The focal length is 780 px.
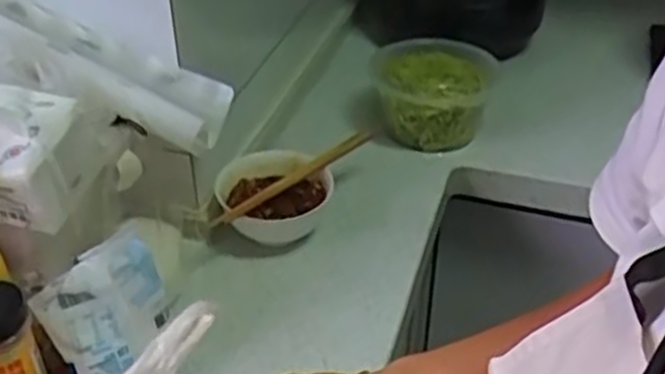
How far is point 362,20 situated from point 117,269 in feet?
2.59

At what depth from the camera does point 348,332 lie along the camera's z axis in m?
0.76

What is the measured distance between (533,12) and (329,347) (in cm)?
69.3

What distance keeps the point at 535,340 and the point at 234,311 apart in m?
0.49

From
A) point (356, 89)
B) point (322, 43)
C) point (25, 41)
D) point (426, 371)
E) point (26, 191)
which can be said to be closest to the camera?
point (426, 371)

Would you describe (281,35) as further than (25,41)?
Yes

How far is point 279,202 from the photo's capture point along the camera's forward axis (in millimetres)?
837

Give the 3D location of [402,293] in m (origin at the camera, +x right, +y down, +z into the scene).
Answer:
(0.072, 0.109, 0.805)

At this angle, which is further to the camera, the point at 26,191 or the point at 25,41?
the point at 25,41

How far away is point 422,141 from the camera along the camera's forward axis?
1015mm

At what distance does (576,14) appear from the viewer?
4.146ft

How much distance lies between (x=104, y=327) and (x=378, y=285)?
28.3cm

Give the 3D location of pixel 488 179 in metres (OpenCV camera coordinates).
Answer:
(0.202, -0.010, 1.005)

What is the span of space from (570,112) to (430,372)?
3.083ft

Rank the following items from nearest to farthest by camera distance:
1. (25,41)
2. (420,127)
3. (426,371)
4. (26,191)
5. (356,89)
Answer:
(426,371) → (26,191) → (25,41) → (420,127) → (356,89)

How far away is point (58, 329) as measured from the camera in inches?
25.31

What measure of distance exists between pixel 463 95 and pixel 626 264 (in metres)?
0.69

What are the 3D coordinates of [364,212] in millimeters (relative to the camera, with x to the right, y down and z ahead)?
(37, 30, 910)

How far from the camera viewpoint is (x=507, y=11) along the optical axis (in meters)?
1.15

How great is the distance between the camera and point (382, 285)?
2.662 feet

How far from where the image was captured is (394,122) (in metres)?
1.01

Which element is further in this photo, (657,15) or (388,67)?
(657,15)

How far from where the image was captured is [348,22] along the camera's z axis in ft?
4.26
